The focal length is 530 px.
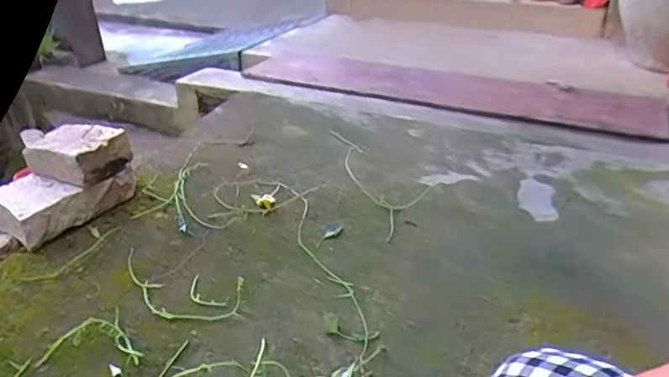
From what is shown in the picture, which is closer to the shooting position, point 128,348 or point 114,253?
point 128,348

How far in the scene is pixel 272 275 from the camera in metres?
1.32

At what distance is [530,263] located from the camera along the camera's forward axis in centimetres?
127.9

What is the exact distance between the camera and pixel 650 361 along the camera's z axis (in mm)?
1087

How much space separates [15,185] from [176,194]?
47.2cm

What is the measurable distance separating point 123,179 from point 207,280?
0.56m

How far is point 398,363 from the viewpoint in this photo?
1.06 meters

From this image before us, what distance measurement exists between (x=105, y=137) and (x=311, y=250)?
728 millimetres

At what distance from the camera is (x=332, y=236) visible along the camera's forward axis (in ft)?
4.71

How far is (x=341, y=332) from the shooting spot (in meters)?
1.13

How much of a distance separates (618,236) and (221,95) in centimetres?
192.2

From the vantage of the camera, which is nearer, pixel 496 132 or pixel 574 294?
pixel 574 294

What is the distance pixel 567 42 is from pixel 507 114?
0.52m

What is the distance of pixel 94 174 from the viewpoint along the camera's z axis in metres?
1.54

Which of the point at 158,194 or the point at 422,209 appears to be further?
the point at 158,194

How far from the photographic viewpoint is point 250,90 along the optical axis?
8.506ft

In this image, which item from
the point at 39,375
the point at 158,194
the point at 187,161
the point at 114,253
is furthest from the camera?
the point at 187,161

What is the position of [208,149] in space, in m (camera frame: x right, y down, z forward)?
(-0.449, -0.140, 1.905)

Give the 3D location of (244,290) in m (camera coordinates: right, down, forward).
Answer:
(-0.211, 0.238, 1.244)

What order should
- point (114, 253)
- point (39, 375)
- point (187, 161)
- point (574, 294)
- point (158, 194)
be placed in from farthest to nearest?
point (187, 161), point (158, 194), point (114, 253), point (574, 294), point (39, 375)

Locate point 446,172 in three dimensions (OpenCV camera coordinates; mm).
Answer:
(365, -53, 1735)

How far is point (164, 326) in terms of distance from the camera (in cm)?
116.7

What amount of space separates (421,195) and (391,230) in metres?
0.20
